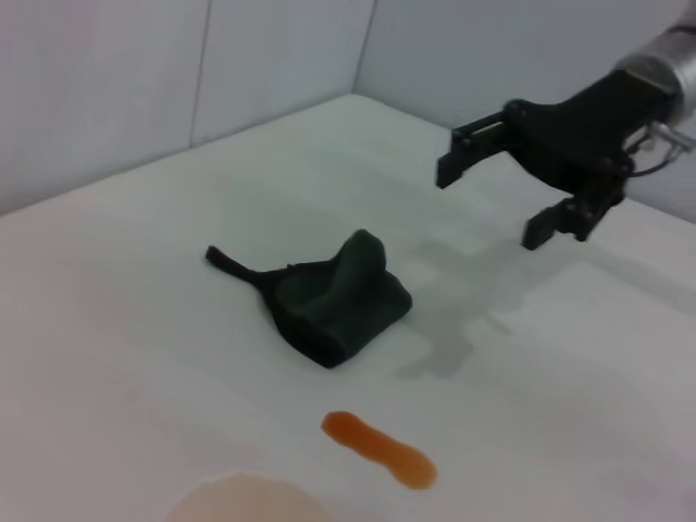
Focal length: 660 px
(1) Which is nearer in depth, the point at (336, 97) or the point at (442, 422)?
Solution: the point at (442, 422)
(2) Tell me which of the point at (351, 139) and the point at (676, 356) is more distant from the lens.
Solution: the point at (351, 139)
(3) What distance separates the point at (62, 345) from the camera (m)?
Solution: 0.383 metres
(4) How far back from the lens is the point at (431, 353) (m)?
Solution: 0.467 metres
